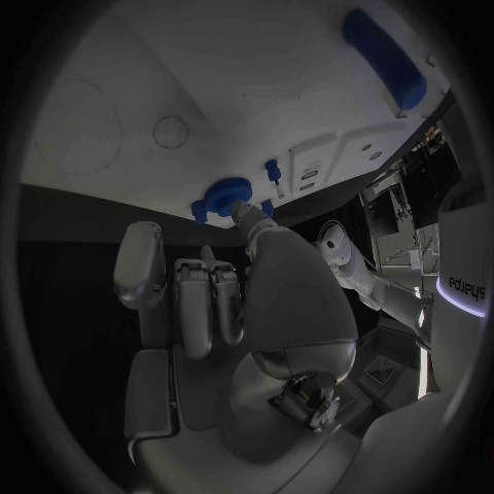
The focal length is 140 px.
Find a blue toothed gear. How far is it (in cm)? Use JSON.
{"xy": [220, 198], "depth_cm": 15.2}
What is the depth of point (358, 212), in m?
1.091
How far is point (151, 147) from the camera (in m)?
0.072
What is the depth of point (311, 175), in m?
0.171
